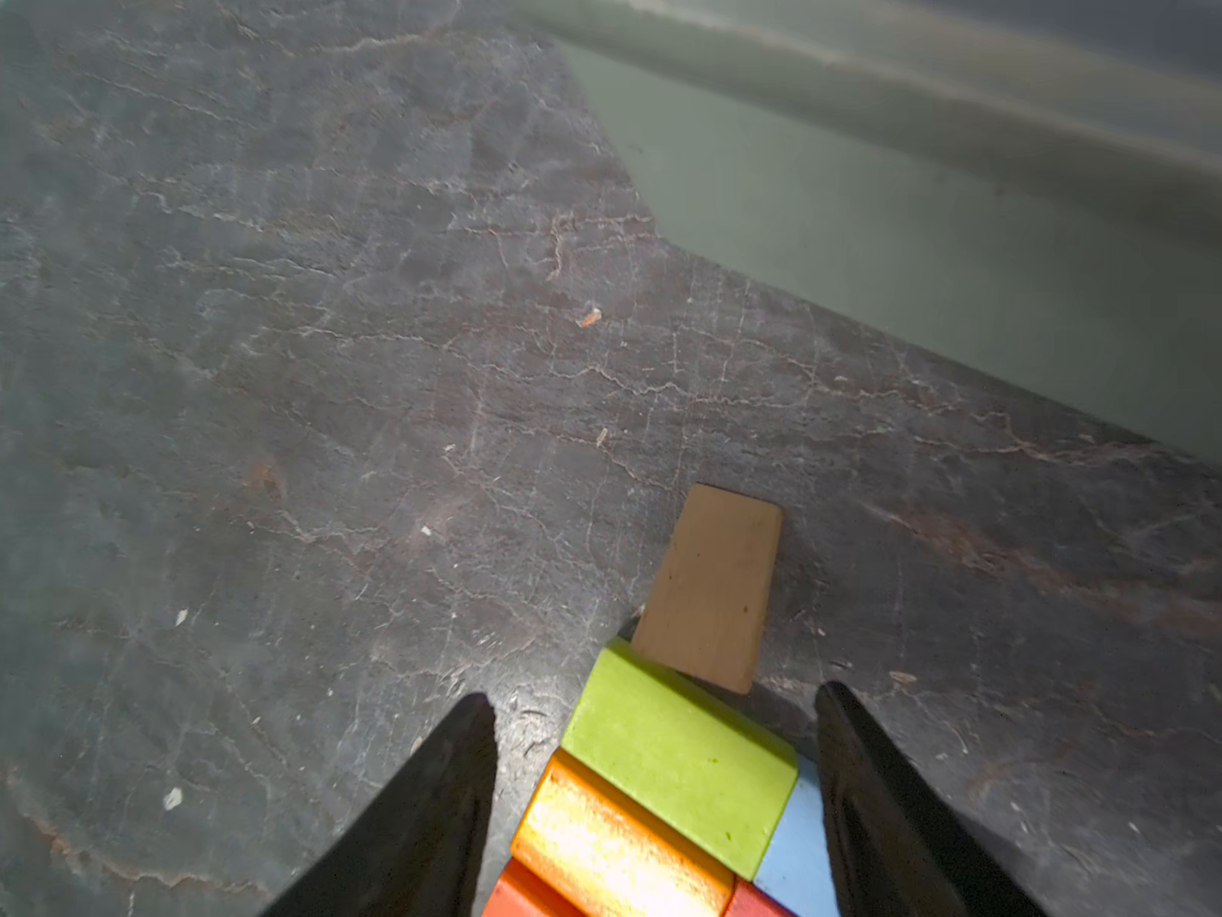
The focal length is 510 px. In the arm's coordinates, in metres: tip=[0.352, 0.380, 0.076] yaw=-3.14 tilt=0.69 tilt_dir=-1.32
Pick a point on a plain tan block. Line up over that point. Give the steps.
Plain tan block: at (722, 597)
Going straight down, the gripper lands at: (686, 680)
Offset right in the image ~ 0.010 m
Offset up in the image ~ 0.020 m
Image right, in the arm's axes = (cos(yaw), sin(yaw)) = (cos(-3.14), sin(-3.14)) = (-1.000, -0.002)
Image up, in the arm's axes = (-sin(yaw), cos(yaw)) = (0.002, -1.000)
Move = offset right * image right + offset up * image up = 0.010 * (-1.000, -0.002) + 0.020 * (0.002, -1.000) = (-0.010, -0.020) m
Target = tip + move = (0.352, 0.380) + (-0.010, -0.020) = (0.342, 0.360) m
Distance to move = sqrt((-0.010)**2 + (-0.020)**2) = 0.022 m
Already lined up (within 0.02 m)? 0.022 >= 0.02, so no
